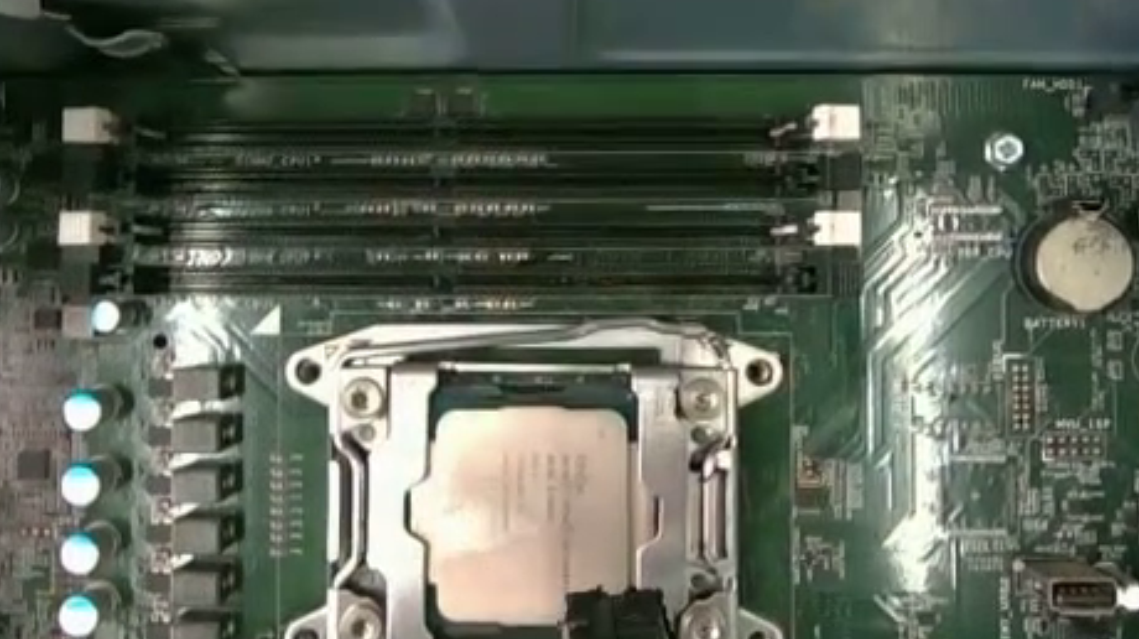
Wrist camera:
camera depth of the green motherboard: 204 mm
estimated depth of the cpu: 196 mm
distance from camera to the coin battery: 200 mm
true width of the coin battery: 23 mm
